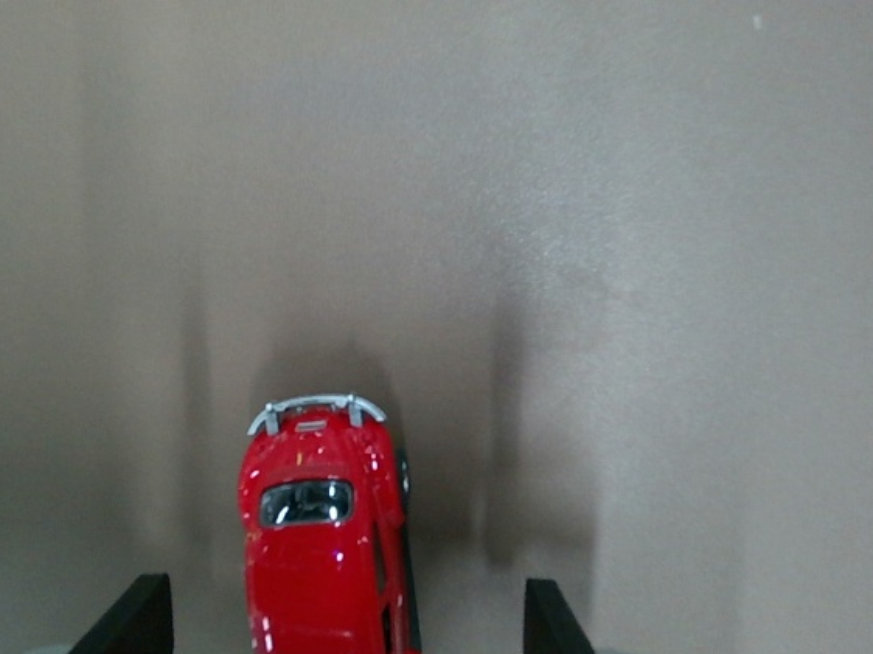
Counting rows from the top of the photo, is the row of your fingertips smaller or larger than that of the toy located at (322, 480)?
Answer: larger
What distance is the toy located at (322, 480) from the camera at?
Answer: ~0.15 meters
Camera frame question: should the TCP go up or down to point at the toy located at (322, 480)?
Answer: up
